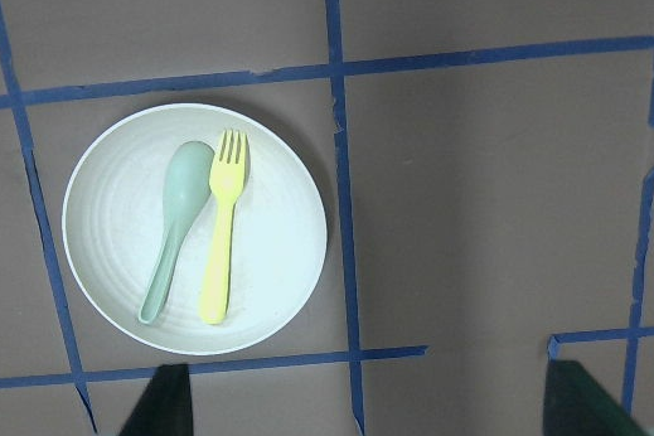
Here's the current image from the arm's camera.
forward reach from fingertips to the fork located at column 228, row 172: 0.29 m
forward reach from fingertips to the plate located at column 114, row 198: 0.30 m
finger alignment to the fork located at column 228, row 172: 0.09 m to the left and 0.03 m up
